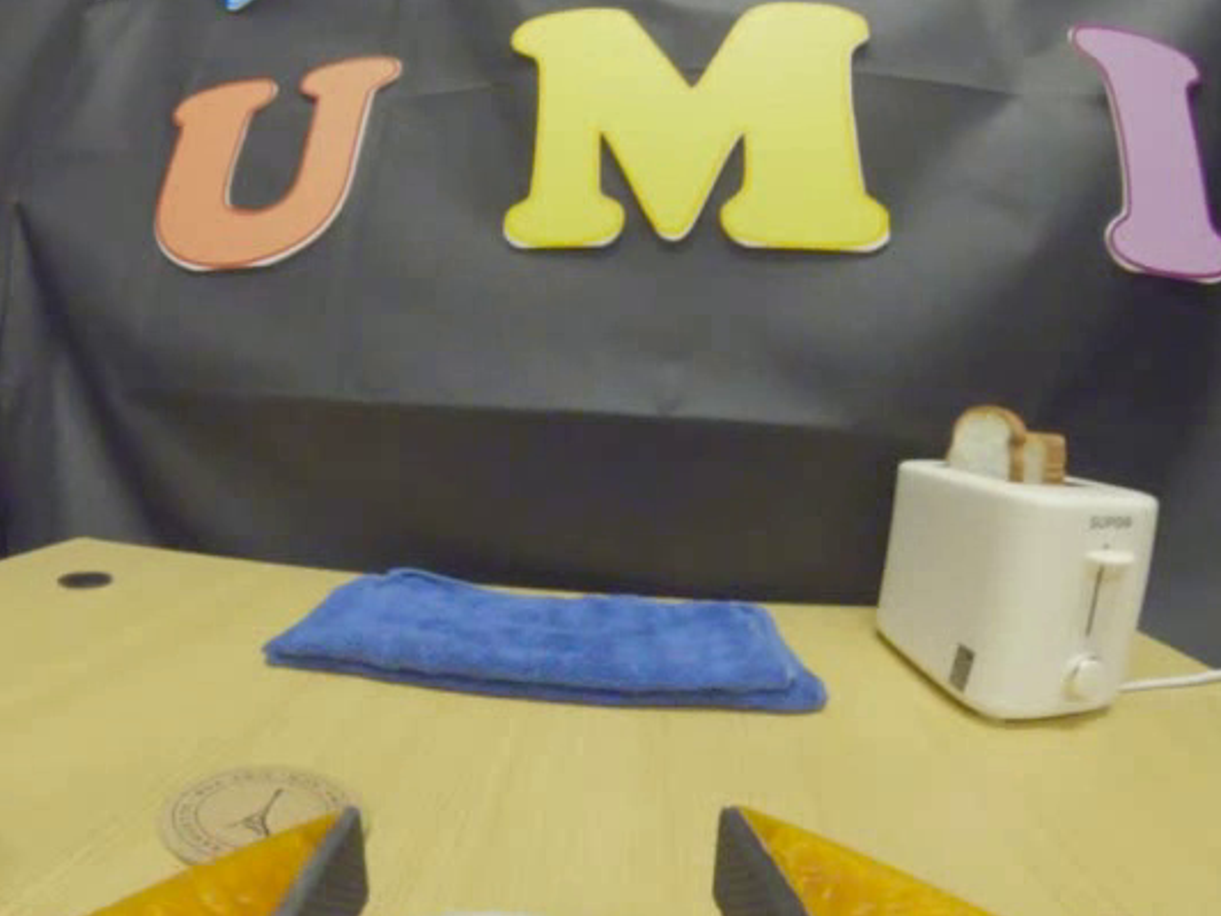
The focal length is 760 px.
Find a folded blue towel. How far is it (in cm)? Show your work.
Position in the image: (547, 641)
Endpoints: (305, 617), (807, 669)
Size in the image = sqrt((807 - 305)^2 + (669 - 617)^2) = 505 px
Physical size ≈ 33.3 cm
Depth = focal length * physical size / size in the image = 760 * 33.3 / 505 = 50.1 cm
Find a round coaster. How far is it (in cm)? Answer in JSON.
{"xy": [251, 809], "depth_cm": 29.4}
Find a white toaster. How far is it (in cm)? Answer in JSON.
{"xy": [1017, 584], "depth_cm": 38.5}
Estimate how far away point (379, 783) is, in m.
0.330
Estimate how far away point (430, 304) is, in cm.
67.3
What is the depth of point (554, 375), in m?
0.655
